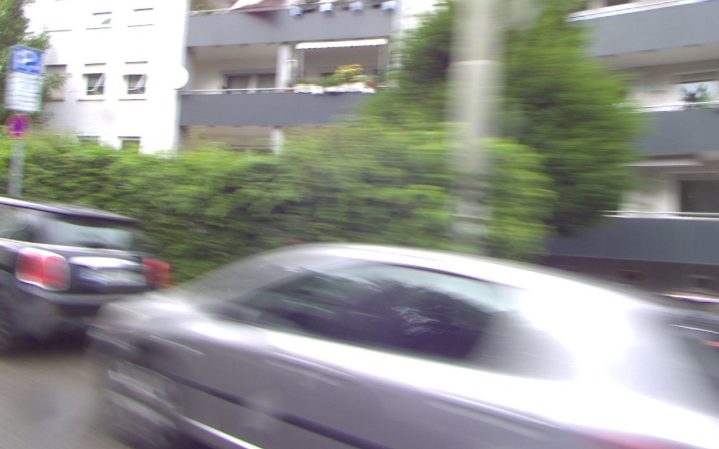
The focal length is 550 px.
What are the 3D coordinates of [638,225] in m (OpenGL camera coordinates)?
(7.45, -0.04, -14.44)

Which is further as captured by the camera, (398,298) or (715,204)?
(715,204)

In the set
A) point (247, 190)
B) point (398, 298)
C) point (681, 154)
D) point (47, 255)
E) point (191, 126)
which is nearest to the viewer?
point (398, 298)

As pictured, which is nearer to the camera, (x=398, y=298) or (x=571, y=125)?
(x=398, y=298)

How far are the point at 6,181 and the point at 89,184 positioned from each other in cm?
293

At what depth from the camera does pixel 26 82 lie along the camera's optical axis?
9578 millimetres

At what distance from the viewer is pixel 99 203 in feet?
36.7

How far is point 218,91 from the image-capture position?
21111 mm

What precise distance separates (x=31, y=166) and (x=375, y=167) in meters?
9.38

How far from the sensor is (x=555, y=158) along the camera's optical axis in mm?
9109

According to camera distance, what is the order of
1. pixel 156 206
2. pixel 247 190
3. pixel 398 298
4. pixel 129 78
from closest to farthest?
pixel 398 298 < pixel 247 190 < pixel 156 206 < pixel 129 78

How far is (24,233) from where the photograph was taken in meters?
5.74

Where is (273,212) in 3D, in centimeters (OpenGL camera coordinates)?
(-140, 19, -899)

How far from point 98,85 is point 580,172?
18.9 meters

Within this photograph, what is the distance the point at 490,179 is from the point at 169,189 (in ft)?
19.6

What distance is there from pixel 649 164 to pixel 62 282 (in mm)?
14456

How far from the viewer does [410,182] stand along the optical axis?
732cm

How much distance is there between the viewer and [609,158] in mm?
9439

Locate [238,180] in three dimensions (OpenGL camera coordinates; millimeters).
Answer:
(-2022, 707, -9248)

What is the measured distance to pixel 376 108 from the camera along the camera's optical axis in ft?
36.0

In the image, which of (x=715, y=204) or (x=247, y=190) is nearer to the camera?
(x=247, y=190)

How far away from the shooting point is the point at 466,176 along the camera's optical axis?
6.98m

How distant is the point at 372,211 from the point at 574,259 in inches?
441
